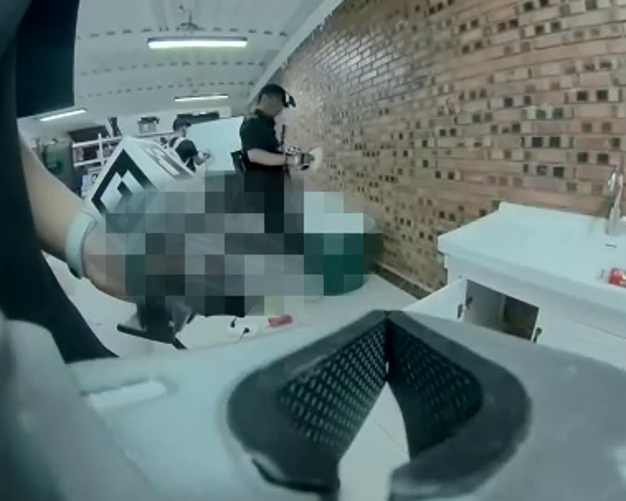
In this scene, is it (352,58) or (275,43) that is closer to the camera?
(352,58)

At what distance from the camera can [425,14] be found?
0.910 m

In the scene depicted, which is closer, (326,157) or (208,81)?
(326,157)

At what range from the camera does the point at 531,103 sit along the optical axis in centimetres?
63.6

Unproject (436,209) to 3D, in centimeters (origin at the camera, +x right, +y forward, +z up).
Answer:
(72.6, 134.5, 22.6)

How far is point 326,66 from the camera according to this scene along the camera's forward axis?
2.057 m

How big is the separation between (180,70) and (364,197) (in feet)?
15.665

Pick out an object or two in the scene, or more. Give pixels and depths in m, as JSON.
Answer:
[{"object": "cabinet", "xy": [593, 346], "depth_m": 0.398}]

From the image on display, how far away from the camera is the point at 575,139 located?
53.2cm

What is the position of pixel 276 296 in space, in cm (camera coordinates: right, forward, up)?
(-2.9, 21.0, -3.7)

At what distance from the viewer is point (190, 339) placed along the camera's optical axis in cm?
171.9

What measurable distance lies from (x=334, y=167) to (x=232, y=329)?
1.654 m

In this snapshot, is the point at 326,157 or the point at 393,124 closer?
the point at 393,124

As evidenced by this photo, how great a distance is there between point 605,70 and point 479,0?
69.5 centimetres

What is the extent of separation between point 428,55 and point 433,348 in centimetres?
154.8

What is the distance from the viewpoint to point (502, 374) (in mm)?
59

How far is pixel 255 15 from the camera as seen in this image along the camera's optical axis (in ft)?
7.970

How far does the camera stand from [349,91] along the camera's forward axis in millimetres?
1811
